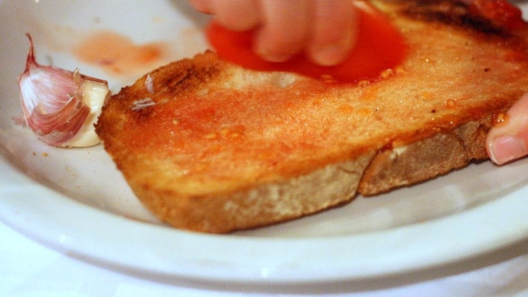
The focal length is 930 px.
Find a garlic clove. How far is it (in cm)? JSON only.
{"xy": [61, 103], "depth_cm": 29.7}
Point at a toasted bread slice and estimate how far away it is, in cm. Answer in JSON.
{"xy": [324, 123], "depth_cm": 29.7}
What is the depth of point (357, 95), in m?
0.307
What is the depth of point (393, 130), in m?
0.293
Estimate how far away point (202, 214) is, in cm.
26.9
